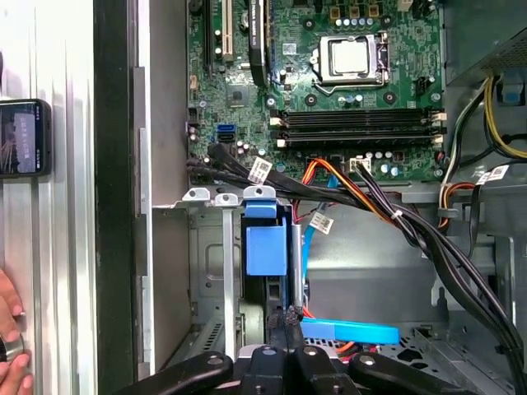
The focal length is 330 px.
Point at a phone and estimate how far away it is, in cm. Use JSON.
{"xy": [25, 117], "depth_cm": 33.1}
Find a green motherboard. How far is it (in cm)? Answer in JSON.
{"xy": [224, 94], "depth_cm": 31.7}
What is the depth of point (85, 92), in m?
0.343
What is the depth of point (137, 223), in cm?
16.4
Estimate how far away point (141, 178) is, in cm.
16.6
